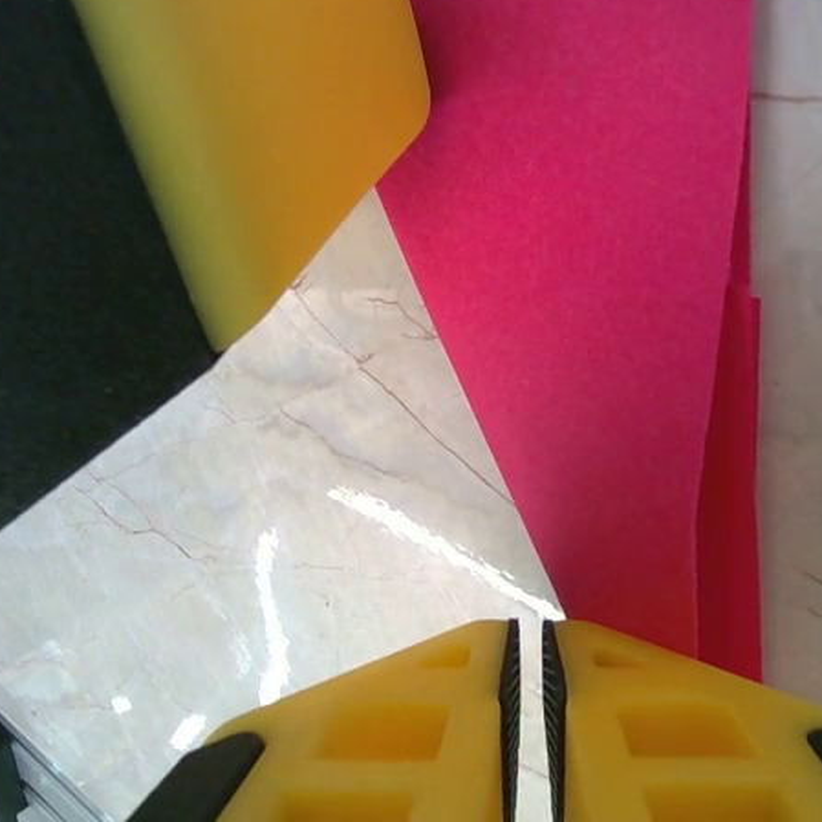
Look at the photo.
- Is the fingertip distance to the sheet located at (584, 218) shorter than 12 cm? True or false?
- true
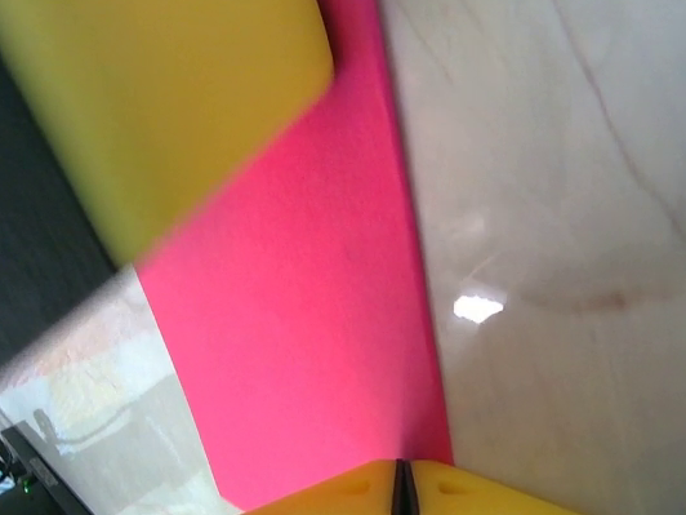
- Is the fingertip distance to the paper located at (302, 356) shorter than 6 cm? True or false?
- true
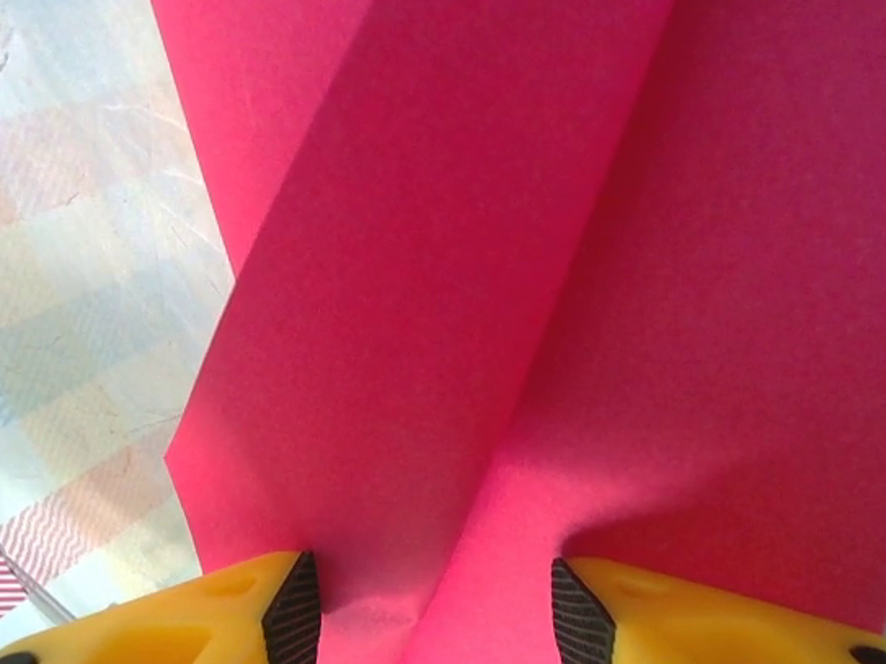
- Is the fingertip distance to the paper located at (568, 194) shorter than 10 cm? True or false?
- true
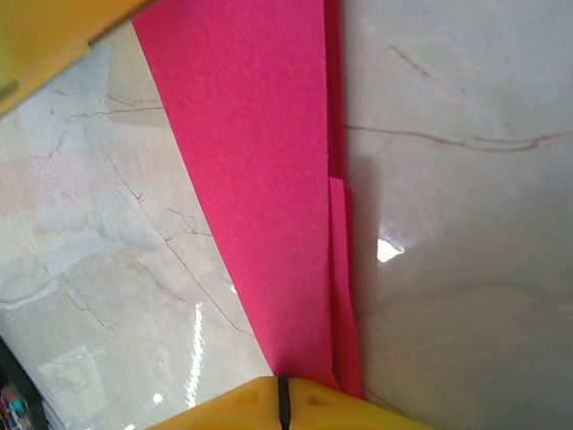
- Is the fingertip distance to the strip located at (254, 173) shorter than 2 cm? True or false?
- false
